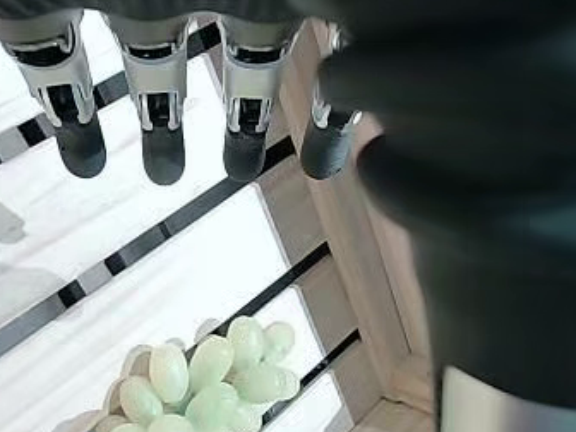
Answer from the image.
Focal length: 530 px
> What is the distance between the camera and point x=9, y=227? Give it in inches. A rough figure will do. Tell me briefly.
Relative to the camera, point x=9, y=227 sits at a depth of 9in.
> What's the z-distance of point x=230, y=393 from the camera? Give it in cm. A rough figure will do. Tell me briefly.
The camera is separated from point x=230, y=393 by 28cm.
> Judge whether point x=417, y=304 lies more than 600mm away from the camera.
No.
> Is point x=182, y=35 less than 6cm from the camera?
No.
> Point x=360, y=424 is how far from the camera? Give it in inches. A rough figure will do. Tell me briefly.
Relative to the camera, point x=360, y=424 sits at a depth of 16in.
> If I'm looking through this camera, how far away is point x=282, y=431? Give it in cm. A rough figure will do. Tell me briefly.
The depth of point x=282, y=431 is 34cm.
